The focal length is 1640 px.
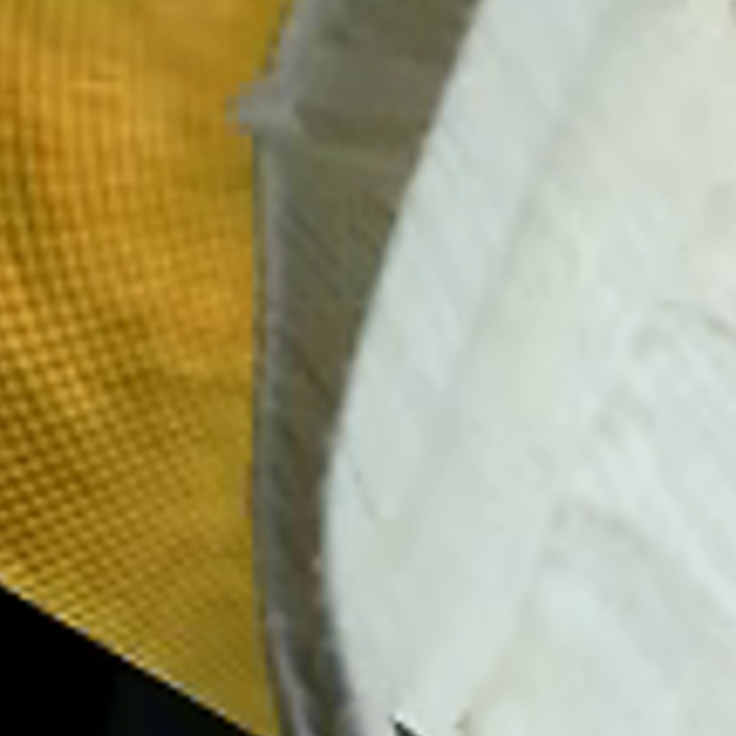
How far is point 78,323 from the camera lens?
0.256m

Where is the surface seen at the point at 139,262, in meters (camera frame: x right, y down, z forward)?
(-0.035, -0.016, 0.256)

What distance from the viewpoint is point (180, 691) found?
268 mm

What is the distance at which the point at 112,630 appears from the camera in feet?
0.864

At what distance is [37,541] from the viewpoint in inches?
10.21

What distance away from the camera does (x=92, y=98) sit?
251 millimetres

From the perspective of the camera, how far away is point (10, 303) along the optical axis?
254mm

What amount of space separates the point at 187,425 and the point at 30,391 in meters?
0.025

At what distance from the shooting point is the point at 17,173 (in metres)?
0.251

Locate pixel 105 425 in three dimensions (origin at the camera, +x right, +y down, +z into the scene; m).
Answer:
(-0.042, 0.009, 0.259)

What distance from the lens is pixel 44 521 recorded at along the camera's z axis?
0.259 meters

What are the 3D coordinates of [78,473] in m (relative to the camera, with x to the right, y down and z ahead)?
(-0.046, 0.017, 0.259)

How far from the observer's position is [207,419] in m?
0.262
